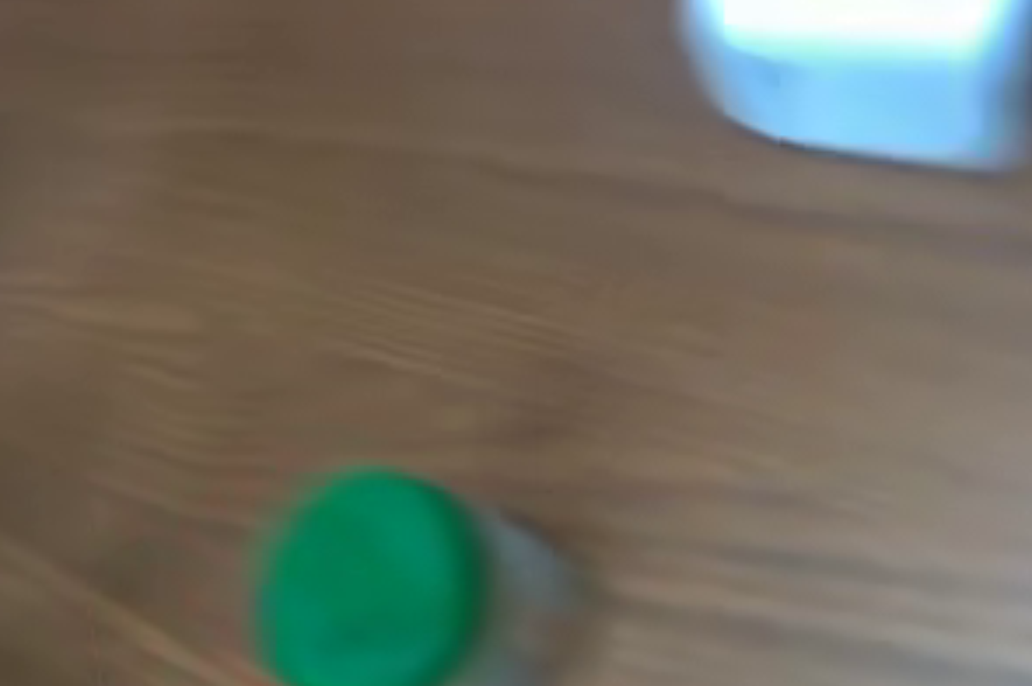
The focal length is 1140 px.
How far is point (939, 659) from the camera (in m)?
0.306
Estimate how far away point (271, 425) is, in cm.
44.9
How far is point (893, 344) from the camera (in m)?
0.338
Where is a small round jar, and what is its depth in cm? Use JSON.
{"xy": [411, 607], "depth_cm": 29.3}
